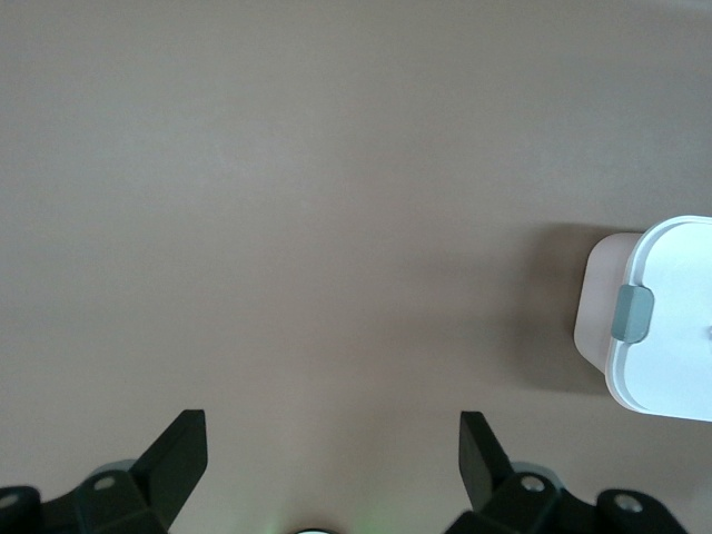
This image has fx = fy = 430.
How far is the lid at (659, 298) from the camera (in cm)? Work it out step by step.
Physical span ~ 22.8 cm
Edge pixels: (659, 224), (659, 414)
Span in pixels = 414 - 224 = 190 px
Distance = focal length * physical span / span in pixels = 430 * 22.8 / 190 = 51.6 cm
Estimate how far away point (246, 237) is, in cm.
62.1
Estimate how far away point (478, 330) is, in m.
0.652
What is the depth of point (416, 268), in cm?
63.5
